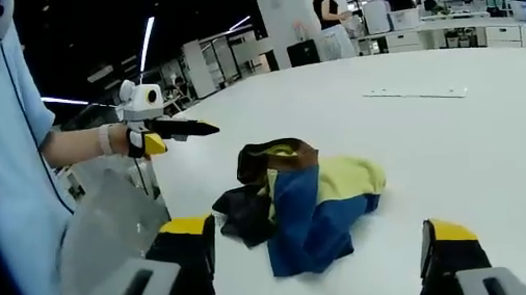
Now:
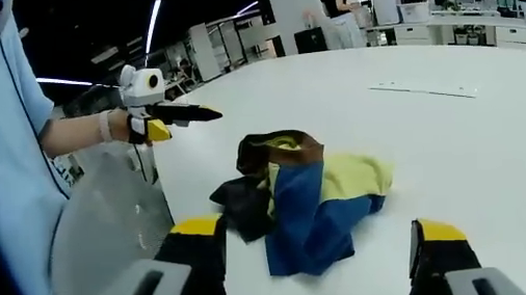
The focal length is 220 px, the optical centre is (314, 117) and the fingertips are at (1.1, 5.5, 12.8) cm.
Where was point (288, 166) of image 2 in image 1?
[285, 171]
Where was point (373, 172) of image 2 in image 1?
[367, 174]
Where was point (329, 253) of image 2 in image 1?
[327, 252]
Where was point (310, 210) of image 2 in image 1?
[307, 211]
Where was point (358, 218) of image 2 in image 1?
[354, 217]
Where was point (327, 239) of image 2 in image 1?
[325, 238]
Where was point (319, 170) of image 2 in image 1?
[315, 174]
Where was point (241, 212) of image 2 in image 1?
[242, 219]
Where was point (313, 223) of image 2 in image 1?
[311, 224]
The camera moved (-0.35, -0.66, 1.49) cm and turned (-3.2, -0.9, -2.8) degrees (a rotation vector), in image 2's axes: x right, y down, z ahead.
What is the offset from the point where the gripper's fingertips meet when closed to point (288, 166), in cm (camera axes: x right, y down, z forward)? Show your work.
Match in image 1: (285, 171)
Lens distortion: small
With the camera's turn undone = (285, 171) rotated by (3.2, 0.9, 2.8) degrees = (287, 157)
Shift in y = 157 - 166 = -9 px, too small to triangulate
Depth: about 22.4 cm
Right of the camera: about -2.8 cm
Down from the camera: about 5.1 cm
Offset = (right, down, depth) - fingertips = (-2.8, 5.1, 22.4) - (1.1, 5.5, 12.8) = (-3.9, -0.4, 9.6) cm
Between the fingers? no
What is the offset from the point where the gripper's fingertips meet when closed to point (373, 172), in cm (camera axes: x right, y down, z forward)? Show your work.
Match in image 1: (367, 174)
Lens distortion: small
With the camera's turn undone = (367, 174) rotated by (3.2, 0.9, 2.8) degrees = (367, 164)
Shift in y = 164 - 172 = -8 px, too small to triangulate
Depth: about 25.6 cm
Right of the camera: about 7.2 cm
Down from the camera: about 6.8 cm
Offset = (right, down, depth) - fingertips = (7.2, 6.8, 25.6) - (1.1, 5.5, 12.8) = (6.1, 1.3, 12.8) cm
Between the fingers? no
